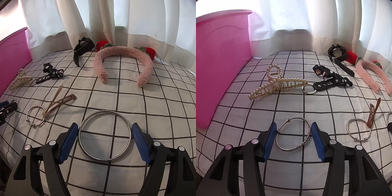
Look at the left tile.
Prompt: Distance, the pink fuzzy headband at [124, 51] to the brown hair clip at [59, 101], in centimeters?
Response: 22.6 centimetres

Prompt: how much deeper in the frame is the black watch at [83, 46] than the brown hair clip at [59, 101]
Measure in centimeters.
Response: 9.3 centimetres

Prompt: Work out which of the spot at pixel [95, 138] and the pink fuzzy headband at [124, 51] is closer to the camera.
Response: the spot at pixel [95, 138]

